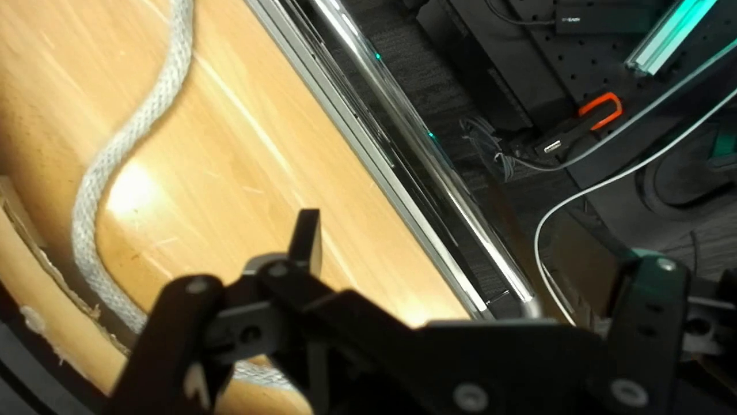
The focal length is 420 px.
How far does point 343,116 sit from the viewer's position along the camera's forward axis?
0.359 m

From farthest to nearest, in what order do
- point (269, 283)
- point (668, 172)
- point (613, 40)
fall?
point (668, 172) > point (613, 40) > point (269, 283)

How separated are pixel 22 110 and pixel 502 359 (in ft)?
1.509

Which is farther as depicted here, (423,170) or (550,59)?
(550,59)

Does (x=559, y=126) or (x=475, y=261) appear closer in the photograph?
(x=475, y=261)

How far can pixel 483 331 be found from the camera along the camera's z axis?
0.093 meters

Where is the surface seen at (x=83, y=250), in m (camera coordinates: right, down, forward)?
(-0.261, 0.043, 0.381)

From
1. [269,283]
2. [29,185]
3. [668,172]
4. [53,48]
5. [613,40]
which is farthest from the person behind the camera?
[668,172]

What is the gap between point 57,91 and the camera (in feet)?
1.211

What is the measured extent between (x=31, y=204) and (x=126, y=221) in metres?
0.086

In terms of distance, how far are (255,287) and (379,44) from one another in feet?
3.524

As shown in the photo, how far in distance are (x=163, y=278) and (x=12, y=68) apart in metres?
0.223

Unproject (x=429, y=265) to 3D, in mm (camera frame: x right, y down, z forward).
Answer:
(52, 57, 383)

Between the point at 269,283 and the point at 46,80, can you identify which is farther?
the point at 46,80

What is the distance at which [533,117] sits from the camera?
1.597 ft

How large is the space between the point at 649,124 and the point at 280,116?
409 millimetres

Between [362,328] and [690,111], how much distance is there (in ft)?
1.763

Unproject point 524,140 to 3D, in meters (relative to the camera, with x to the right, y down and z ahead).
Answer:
(0.187, -0.076, 0.517)

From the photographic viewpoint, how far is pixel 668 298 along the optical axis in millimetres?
95

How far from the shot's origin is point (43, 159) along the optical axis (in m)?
0.386

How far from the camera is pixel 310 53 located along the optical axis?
35.2 cm

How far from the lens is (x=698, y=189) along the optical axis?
0.498m

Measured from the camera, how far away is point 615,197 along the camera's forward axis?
1.661 feet
